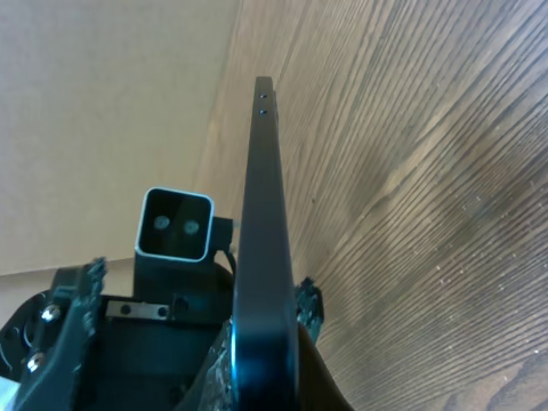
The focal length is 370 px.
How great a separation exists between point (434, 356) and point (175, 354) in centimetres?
21.8

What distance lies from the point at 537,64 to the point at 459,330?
190mm

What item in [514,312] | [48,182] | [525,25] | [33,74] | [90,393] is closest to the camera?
[90,393]

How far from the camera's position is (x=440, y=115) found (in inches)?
10.76

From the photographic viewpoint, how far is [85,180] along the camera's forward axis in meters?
0.680

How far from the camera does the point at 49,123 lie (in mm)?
571

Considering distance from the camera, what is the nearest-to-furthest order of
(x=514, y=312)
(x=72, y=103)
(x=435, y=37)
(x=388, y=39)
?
(x=514, y=312) < (x=435, y=37) < (x=388, y=39) < (x=72, y=103)

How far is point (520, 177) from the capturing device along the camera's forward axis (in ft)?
0.751

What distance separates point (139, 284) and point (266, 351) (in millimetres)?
173

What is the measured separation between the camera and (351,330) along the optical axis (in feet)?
1.279

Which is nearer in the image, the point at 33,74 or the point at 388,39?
the point at 388,39

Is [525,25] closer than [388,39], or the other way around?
[525,25]

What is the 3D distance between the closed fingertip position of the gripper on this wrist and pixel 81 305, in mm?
80

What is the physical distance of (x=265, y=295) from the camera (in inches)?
2.61

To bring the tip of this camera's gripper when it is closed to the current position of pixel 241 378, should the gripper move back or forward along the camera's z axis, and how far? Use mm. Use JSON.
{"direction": "back", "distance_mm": 36}

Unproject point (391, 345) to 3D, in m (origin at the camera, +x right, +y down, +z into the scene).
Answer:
(0.109, 0.130, 0.343)

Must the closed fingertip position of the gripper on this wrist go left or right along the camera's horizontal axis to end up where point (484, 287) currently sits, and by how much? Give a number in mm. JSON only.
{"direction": "right", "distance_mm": 148}

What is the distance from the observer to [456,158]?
26.6 centimetres

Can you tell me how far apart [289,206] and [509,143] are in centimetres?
27.5

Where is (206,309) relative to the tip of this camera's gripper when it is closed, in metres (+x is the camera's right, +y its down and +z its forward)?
(-0.039, 0.024, 0.114)

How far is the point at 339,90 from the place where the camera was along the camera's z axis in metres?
0.366

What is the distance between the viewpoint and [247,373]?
5.9 centimetres

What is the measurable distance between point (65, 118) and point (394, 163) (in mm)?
506

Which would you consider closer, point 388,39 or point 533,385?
point 533,385

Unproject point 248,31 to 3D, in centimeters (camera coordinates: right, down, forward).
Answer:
(-3.6, -24.4, 51.6)

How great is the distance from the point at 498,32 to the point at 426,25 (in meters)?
0.058

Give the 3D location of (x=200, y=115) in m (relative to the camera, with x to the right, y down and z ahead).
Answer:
(-0.131, -0.160, 0.662)
